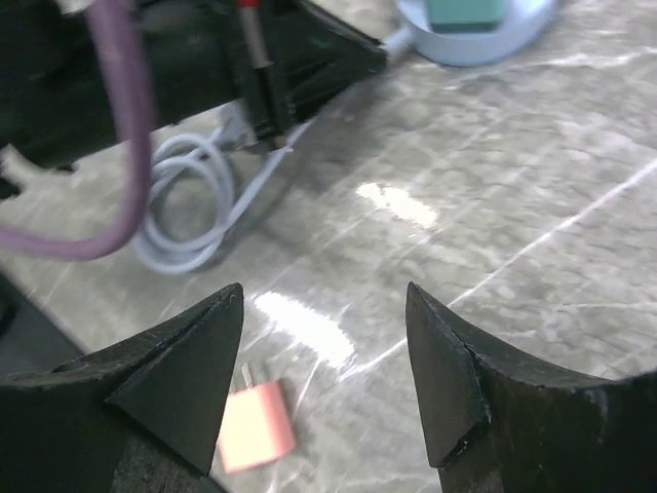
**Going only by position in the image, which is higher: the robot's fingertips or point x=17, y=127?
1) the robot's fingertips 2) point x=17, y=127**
2) point x=17, y=127

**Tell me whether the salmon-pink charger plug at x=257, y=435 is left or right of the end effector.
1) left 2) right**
1) left

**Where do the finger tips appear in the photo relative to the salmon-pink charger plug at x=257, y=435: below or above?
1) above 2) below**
1) above

